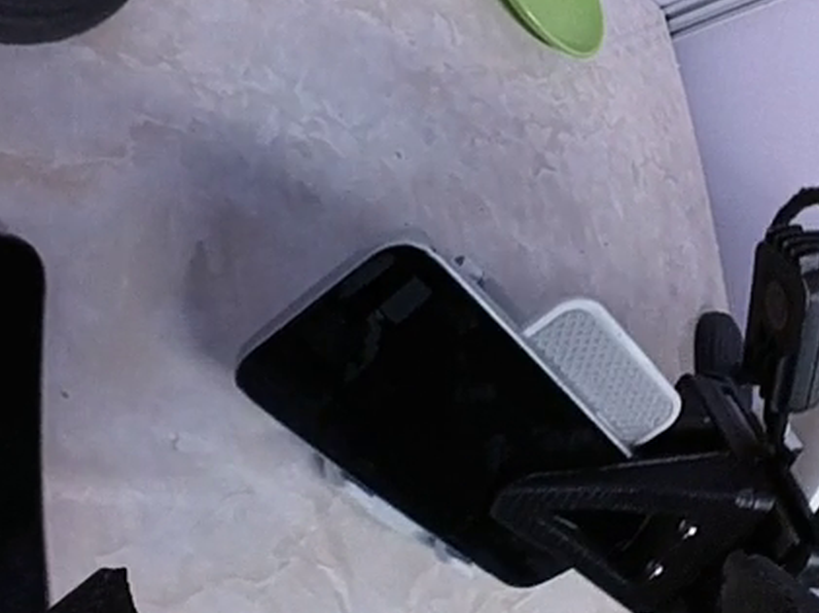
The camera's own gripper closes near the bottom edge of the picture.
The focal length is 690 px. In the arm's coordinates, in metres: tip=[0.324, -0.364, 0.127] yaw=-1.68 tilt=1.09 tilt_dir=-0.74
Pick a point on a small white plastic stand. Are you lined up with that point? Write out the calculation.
Small white plastic stand: at (600, 366)
Going straight down, the gripper lands at: (115, 552)
Error right in the image ≈ 0.102 m
Error up in the image ≈ 0.053 m
Image right, in the arm's axes = (cos(yaw), sin(yaw)) = (cos(-1.68), sin(-1.68)) = (-0.109, -0.994)
Image up, in the arm's axes = (-sin(yaw), cos(yaw)) = (0.994, -0.109)
Move = error right · image right + error up · image up = 0.102 · (-0.109, -0.994) + 0.053 · (0.994, -0.109) = (0.042, -0.107) m
Goal = tip + move = (0.324, -0.364) + (0.042, -0.107) = (0.366, -0.471) m
Distance to move = √(0.042² + (-0.107)²) = 0.115 m
Lined up (within 0.02 m)? 0.115 ≥ 0.02, so no
